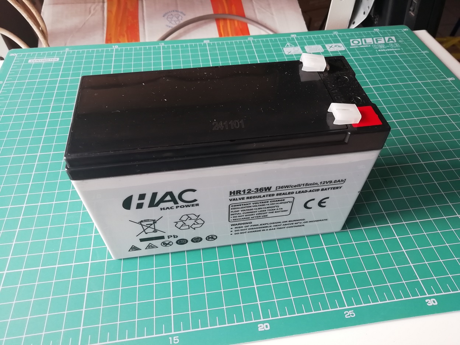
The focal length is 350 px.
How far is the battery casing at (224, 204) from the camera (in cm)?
21.5
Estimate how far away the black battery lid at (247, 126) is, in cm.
18.0
